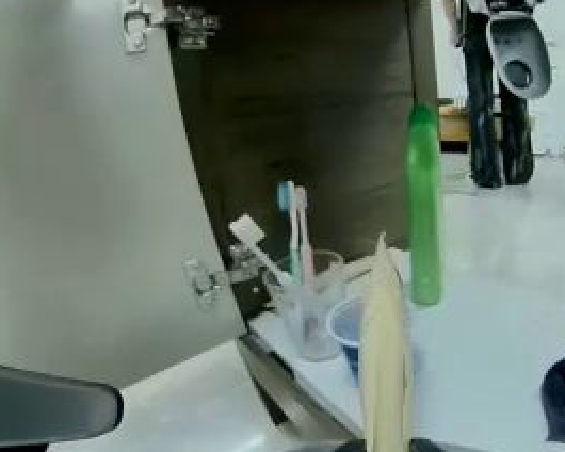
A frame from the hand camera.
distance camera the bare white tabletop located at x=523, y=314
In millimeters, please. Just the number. 286
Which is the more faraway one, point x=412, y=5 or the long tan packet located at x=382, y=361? point x=412, y=5
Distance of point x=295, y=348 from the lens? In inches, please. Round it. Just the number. 14
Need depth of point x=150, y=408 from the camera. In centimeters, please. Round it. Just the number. 63
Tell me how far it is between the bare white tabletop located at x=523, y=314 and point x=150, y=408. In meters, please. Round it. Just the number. 0.72
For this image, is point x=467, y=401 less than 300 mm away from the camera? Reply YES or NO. YES
